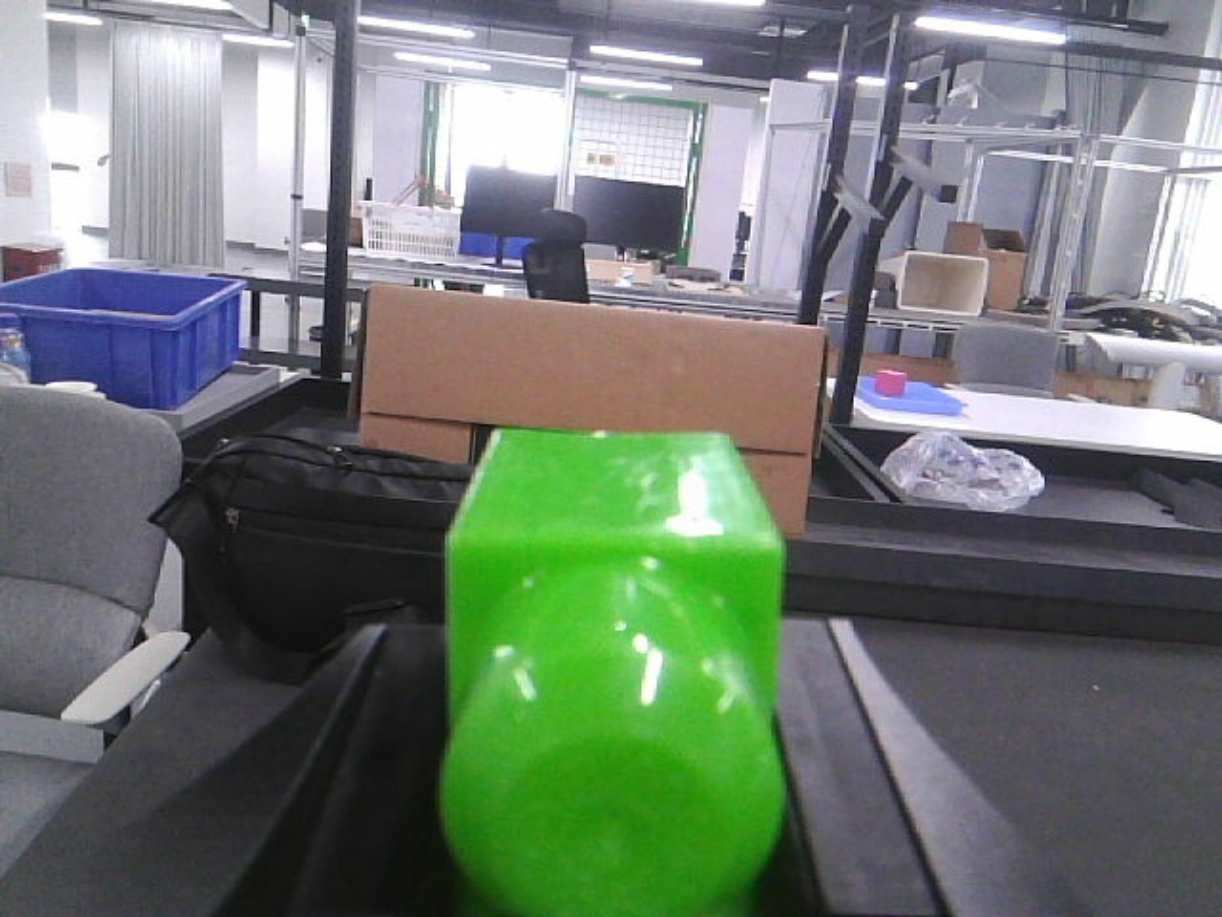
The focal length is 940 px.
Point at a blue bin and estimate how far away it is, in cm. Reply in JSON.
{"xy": [149, 335], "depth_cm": 148.4}
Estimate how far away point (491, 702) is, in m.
0.08
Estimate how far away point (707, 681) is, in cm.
7.5
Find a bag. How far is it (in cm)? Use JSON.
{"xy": [308, 539], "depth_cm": 75.4}
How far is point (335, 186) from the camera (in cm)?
160.2
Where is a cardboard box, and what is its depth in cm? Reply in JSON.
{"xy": [461, 363], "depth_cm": 96.9}
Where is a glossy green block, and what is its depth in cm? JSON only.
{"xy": [613, 782], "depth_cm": 7.2}
